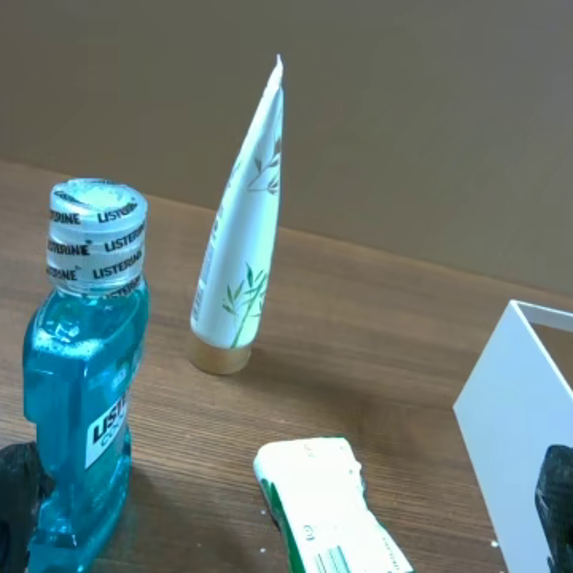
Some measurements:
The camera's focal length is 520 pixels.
> The white-and-green packet within 30 centimeters of the fingers' ends?
A. No
B. Yes
B
> Depth of the blue mouthwash bottle from the viewer?
A. 44 centimeters
B. 17 centimeters
C. 28 centimeters
D. 11 centimeters
B
> Should you shift left or right to be lined up with the white tube?
A. left
B. right
A
> Where does the blue mouthwash bottle sit, left or right, with respect to the gripper?
A. left
B. right
A
> how far is the white tube in front of gripper along the direction its pointing
A. 84 centimeters
B. 35 centimeters
C. 23 centimeters
D. 54 centimeters
C
